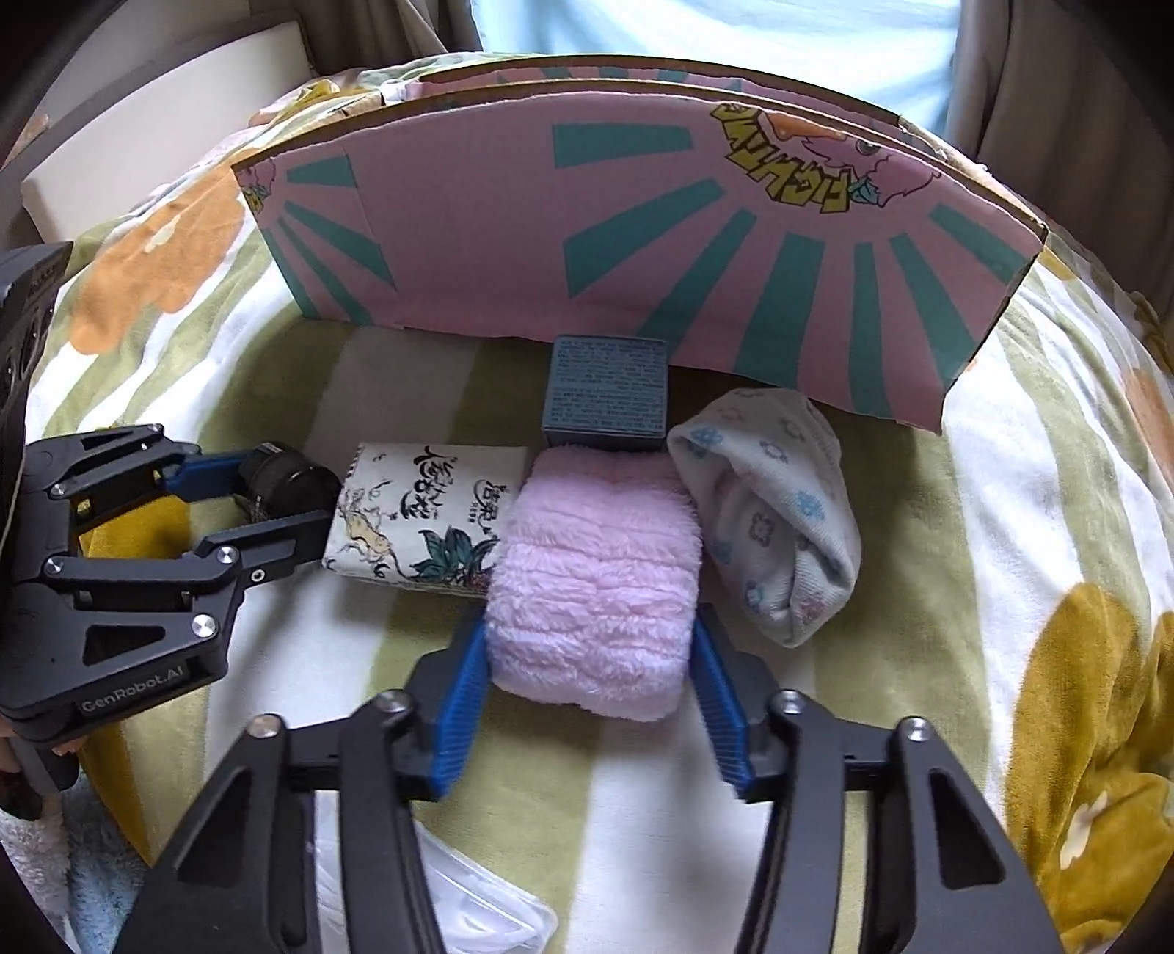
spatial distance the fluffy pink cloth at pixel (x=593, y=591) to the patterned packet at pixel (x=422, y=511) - 0.06 m.
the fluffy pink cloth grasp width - 0.05 m.
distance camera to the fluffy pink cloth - 0.11 m.
